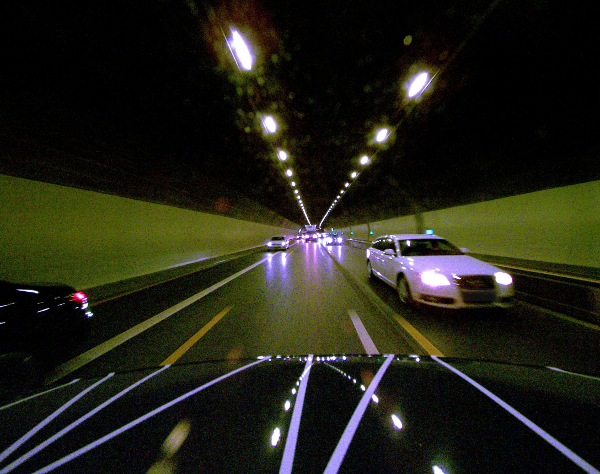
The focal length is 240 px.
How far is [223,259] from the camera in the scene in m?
16.4

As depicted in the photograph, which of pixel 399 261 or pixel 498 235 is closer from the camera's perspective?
pixel 399 261

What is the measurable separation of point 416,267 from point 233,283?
592 centimetres

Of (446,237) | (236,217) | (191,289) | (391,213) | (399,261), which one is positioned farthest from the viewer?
(391,213)

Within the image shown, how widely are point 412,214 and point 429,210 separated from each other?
11.4 ft

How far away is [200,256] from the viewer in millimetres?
14838

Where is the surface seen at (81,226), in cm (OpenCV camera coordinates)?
(-661, -33, 761)

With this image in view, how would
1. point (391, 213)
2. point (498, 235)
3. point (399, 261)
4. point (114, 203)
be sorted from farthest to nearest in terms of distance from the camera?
point (391, 213)
point (498, 235)
point (114, 203)
point (399, 261)

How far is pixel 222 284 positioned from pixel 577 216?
43.1ft

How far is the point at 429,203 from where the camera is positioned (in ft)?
60.4

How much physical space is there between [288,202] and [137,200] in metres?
28.1

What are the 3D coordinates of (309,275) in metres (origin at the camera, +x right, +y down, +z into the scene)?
(0.39, 1.53, 9.39)

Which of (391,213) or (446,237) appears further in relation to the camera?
(391,213)

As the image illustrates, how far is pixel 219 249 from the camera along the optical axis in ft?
59.2

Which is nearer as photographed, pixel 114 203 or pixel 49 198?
pixel 49 198

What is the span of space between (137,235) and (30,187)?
13.0ft

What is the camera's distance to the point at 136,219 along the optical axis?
9795 millimetres

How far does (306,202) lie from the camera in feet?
154

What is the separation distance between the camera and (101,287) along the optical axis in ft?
26.8

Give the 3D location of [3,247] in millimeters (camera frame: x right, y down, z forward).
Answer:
(-6753, 244, 5829)

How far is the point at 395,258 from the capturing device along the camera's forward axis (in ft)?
21.3

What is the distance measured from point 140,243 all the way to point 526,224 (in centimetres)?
1688

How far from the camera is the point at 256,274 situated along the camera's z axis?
10.2 metres
